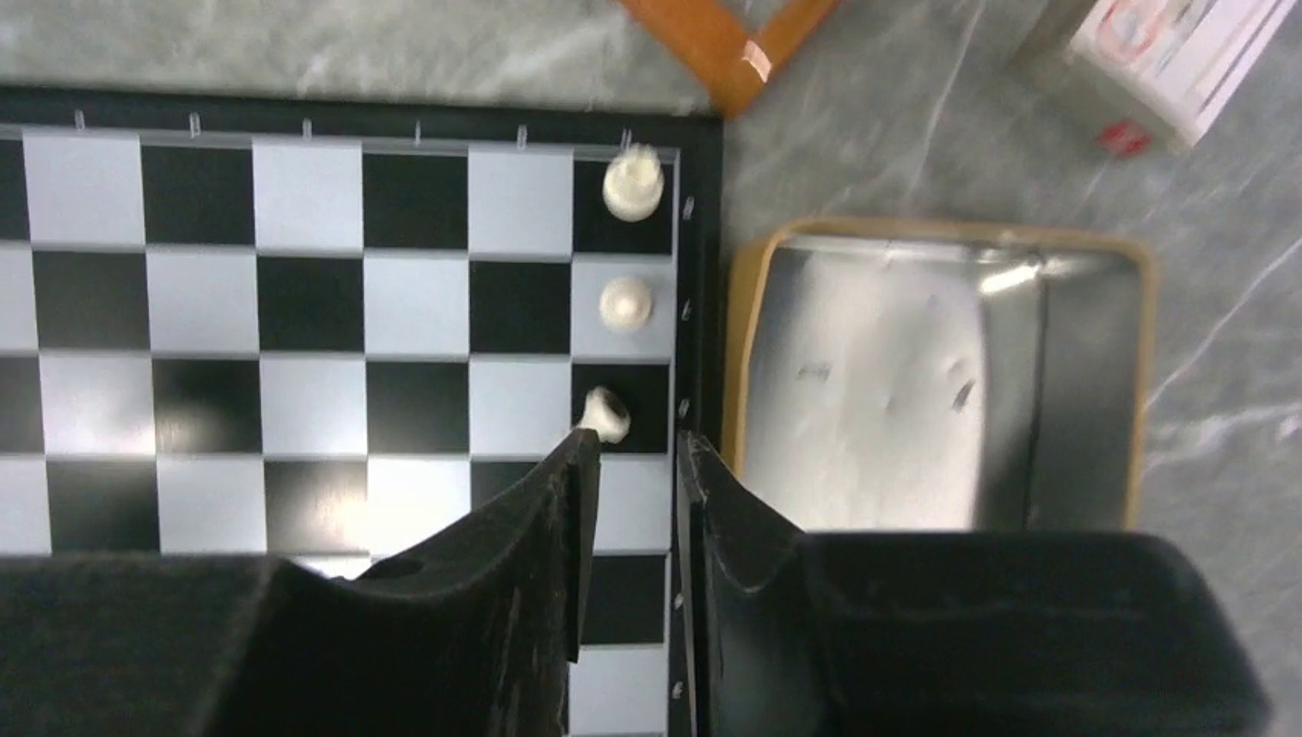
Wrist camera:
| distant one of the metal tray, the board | The metal tray. |
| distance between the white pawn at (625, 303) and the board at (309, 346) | 10 cm. |
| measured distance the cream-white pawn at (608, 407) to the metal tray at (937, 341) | 12 cm. |
